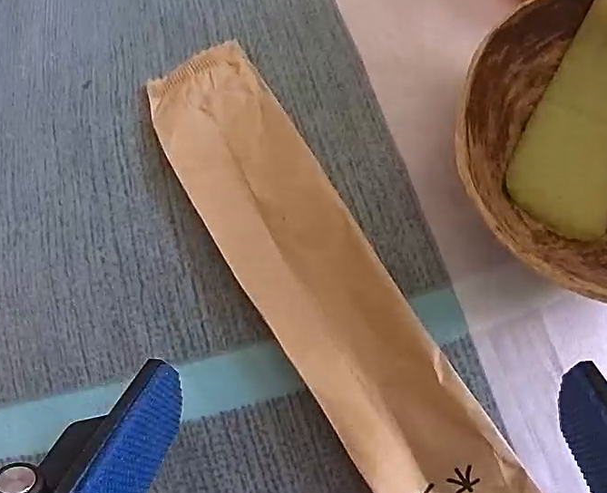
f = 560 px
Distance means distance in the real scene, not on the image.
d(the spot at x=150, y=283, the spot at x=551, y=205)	11.6 cm.
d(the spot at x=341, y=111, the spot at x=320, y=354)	7.6 cm.
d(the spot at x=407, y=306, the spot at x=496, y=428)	4.1 cm.
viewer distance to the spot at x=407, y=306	14.4 cm.
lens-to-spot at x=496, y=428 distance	13.5 cm.
